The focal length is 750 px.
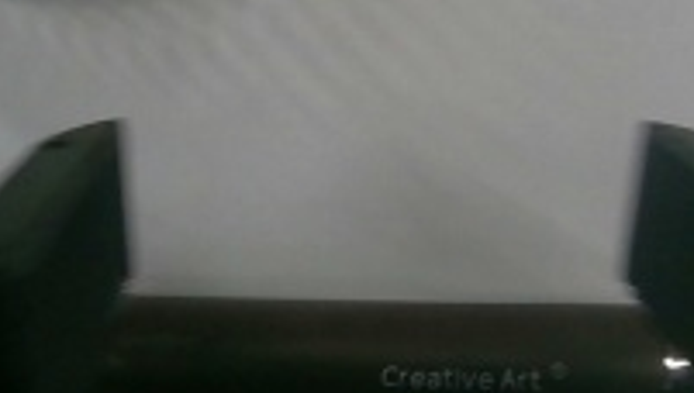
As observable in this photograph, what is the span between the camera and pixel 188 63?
14.5 centimetres

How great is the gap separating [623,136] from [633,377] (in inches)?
1.82

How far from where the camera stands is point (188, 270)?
5.59 inches

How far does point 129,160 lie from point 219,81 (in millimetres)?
23

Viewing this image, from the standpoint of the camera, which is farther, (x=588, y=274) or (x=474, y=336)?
(x=588, y=274)

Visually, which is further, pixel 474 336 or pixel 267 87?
pixel 267 87

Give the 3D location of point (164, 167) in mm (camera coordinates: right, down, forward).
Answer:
(-35, -6, 143)

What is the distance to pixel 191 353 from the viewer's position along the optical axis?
125 millimetres

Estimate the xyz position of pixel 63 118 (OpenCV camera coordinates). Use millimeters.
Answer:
(-56, -15, 144)

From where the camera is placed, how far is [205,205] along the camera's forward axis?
143mm

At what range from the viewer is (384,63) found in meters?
0.145

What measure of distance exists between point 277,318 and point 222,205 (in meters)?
0.028

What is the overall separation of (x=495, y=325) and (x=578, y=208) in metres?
0.034

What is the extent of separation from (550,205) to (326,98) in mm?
47

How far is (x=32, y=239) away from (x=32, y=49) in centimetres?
8.9

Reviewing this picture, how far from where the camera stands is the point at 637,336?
12.3cm

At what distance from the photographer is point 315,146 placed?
144 millimetres

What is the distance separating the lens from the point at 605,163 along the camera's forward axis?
0.473 feet

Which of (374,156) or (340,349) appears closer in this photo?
(340,349)

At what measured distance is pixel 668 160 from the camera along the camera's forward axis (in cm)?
9.0

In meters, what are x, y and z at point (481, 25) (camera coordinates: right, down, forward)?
(0.026, -0.033, 0.146)
